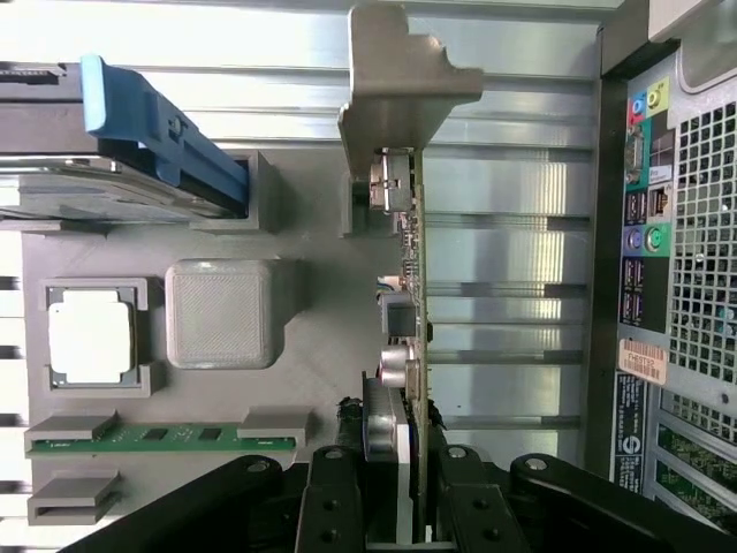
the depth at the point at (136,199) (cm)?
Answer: ~16.2 centimetres.
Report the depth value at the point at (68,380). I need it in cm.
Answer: ~24.0 centimetres.
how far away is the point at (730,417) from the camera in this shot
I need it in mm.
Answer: ~179 millimetres.
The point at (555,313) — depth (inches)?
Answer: ~10.5 inches.
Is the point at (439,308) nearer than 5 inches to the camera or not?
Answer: No.
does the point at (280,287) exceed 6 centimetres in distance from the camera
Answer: Yes.
